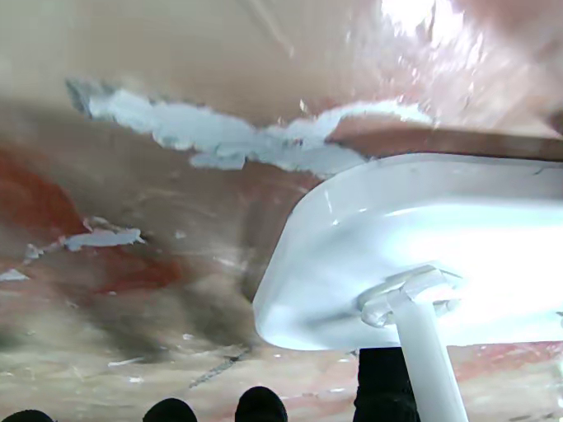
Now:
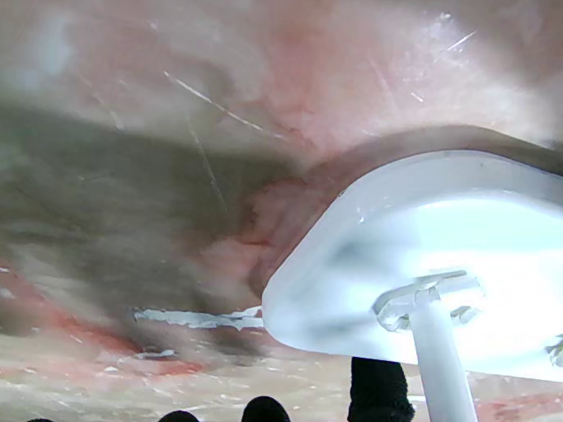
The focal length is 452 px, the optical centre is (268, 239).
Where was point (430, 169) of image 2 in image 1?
moved
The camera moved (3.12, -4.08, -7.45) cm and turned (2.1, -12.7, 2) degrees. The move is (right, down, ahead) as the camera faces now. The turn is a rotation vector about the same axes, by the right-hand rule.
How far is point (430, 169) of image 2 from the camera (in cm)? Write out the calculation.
Same point in image 1: it moved, so can't triangulate
Estimated depth ≈ 8.1 cm
